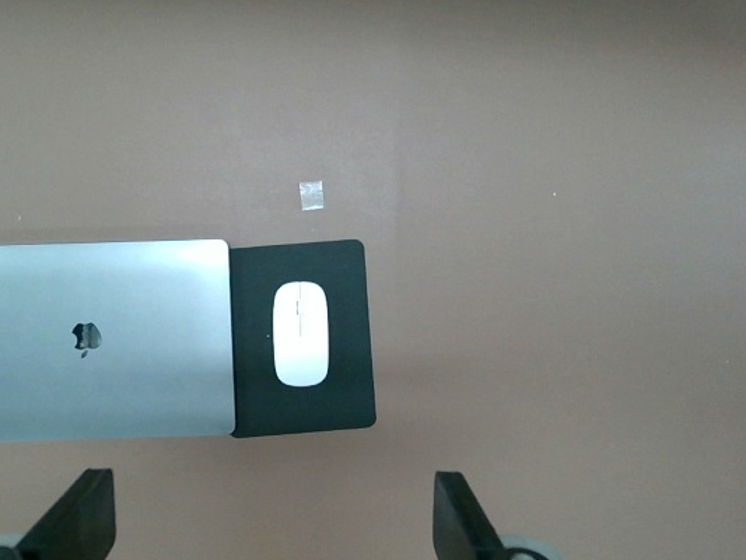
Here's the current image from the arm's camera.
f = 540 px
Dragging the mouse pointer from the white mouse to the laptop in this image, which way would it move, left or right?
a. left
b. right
a. left
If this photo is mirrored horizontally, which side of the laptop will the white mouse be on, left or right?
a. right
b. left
b. left
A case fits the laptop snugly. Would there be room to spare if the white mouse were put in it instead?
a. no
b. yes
b. yes
